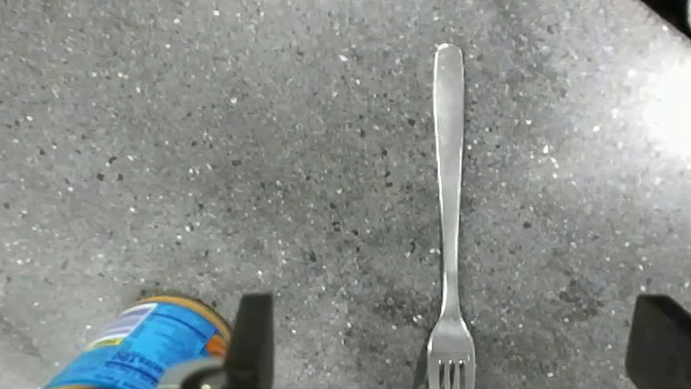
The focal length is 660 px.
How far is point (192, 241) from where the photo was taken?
0.345m

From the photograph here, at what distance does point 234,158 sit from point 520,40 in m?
0.145

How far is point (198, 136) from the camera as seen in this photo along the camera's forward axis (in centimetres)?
33.1

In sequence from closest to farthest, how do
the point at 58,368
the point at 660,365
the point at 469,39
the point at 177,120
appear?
1. the point at 660,365
2. the point at 469,39
3. the point at 177,120
4. the point at 58,368

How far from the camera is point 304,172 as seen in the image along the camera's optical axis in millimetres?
328

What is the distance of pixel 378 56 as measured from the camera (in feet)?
1.021

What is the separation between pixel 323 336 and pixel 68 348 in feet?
0.492

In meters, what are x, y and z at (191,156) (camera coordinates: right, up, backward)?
(-0.078, 0.019, -0.334)

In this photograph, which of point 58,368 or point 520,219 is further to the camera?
point 58,368

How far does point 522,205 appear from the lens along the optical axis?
1.044ft

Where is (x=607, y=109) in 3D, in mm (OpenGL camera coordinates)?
(117, 38, -303)

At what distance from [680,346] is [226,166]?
0.782 ft

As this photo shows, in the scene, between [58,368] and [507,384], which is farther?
[58,368]

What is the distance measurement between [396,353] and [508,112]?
0.134 m

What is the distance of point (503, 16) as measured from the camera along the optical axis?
30.0 centimetres

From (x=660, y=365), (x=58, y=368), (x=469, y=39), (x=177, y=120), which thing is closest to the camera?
(x=660, y=365)

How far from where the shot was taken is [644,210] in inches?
12.26

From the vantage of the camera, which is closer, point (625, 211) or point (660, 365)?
point (660, 365)

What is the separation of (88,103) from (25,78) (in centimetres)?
3.5

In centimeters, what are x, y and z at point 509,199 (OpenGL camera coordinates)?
(7.8, -0.3, -31.8)

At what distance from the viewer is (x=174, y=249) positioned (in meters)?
0.347

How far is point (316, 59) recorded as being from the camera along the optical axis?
1.033 feet

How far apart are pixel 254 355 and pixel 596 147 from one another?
0.231 metres
